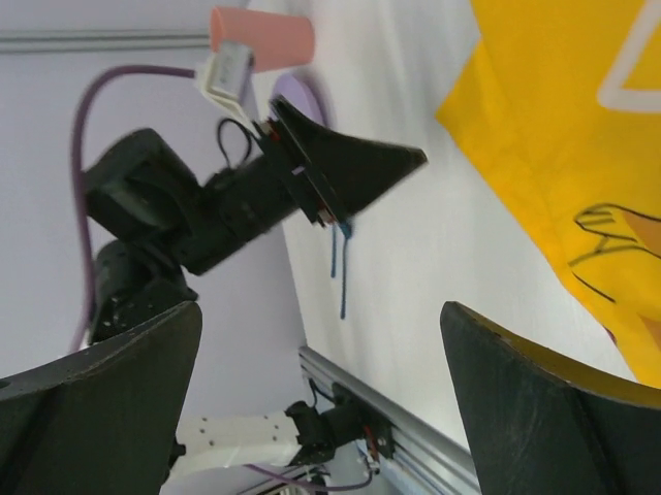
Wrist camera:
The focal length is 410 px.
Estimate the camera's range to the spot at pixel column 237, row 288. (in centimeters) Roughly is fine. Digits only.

92

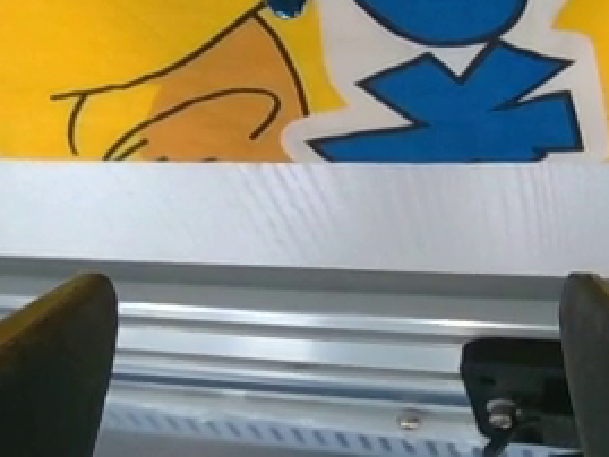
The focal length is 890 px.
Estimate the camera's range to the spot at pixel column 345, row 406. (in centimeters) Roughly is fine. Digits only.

39

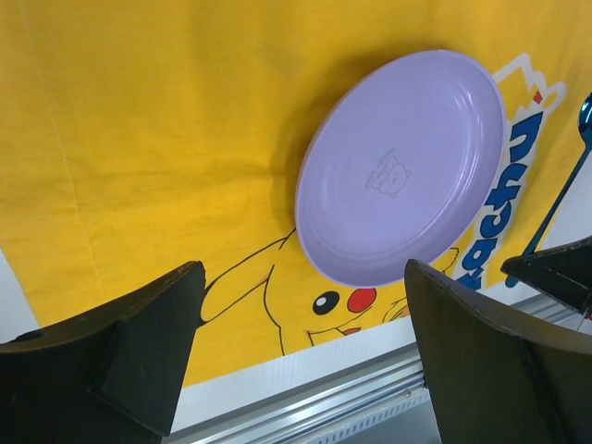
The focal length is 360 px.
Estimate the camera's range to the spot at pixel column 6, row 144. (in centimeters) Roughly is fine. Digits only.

19

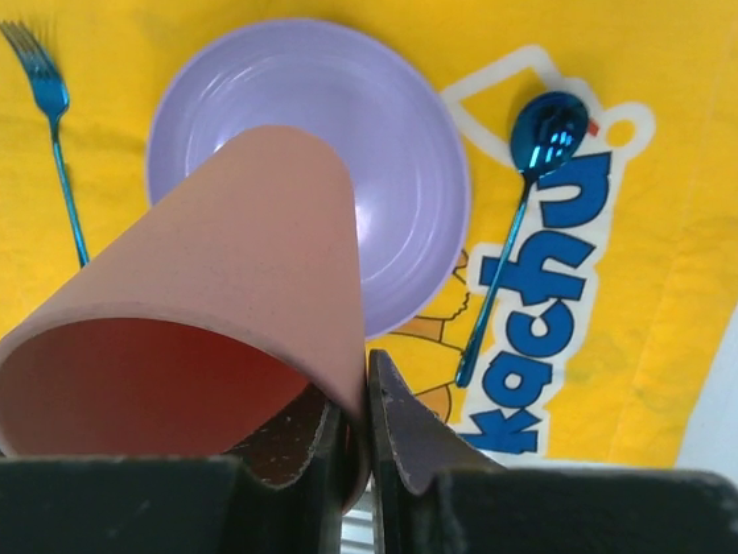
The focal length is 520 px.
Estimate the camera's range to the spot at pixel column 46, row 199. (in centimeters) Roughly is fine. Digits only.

37

